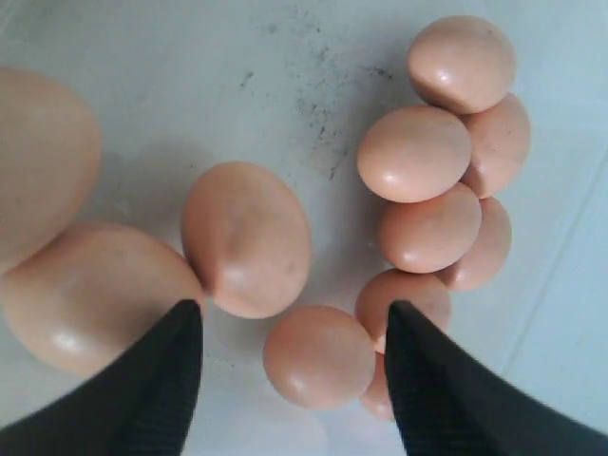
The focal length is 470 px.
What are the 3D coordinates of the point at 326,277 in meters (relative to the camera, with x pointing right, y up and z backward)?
(0.013, -0.037, -0.247)

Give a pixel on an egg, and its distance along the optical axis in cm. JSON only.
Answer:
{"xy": [318, 356], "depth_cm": 18.8}

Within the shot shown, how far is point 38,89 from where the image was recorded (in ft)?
0.363

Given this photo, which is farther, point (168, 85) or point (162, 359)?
point (168, 85)

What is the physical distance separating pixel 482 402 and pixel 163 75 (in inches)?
5.38

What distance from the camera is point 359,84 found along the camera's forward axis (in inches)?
8.93

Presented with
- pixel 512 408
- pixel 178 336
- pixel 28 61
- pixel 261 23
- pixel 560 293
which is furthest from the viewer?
pixel 560 293

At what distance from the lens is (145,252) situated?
0.132 m

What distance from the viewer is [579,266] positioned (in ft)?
1.564

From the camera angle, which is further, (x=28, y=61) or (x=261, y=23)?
(x=261, y=23)

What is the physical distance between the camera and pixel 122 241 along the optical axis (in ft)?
0.423

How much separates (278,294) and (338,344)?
50 millimetres

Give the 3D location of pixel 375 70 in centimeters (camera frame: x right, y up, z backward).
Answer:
(3.6, 6.8, -23.3)

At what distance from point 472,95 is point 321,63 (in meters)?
0.066

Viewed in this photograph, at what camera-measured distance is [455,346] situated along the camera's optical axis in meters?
0.091

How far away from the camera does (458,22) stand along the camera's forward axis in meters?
0.190

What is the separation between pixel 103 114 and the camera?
0.150m

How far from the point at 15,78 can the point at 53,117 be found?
0.012 meters
